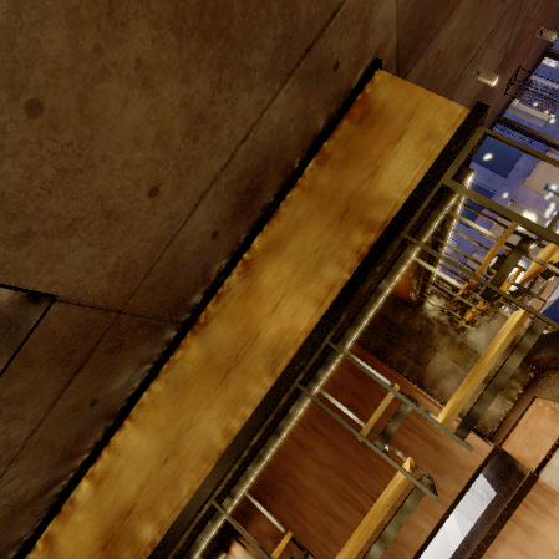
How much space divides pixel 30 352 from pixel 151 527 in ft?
5.90

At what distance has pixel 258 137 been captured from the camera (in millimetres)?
2658

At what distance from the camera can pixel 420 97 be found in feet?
10.3

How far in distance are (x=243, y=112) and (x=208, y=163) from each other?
1.21 ft

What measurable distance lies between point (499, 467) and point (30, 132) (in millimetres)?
6485

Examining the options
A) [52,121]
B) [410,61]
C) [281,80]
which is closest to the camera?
[52,121]

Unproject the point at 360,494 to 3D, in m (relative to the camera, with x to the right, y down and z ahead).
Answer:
(1.05, 2.79, 5.07)

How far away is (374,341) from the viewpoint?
9.28 metres

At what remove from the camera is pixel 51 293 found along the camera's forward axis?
6.72ft

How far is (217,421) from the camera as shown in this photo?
3087mm

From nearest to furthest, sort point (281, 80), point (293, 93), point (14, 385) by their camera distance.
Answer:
point (14, 385)
point (281, 80)
point (293, 93)

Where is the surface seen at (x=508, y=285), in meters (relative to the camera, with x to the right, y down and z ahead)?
(2.78, 0.08, 4.76)

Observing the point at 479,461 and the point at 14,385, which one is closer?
the point at 14,385

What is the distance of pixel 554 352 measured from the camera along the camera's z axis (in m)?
6.56

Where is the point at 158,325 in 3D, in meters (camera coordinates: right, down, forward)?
(-0.90, 0.35, 3.00)

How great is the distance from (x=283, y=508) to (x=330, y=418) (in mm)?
1353

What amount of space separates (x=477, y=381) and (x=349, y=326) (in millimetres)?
1110

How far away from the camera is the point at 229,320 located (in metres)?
3.23

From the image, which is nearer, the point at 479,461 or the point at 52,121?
the point at 52,121

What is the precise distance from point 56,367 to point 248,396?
1328 mm

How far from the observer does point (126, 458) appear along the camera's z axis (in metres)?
3.24

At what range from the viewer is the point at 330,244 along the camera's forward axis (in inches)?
123

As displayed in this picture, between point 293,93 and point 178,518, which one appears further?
point 178,518
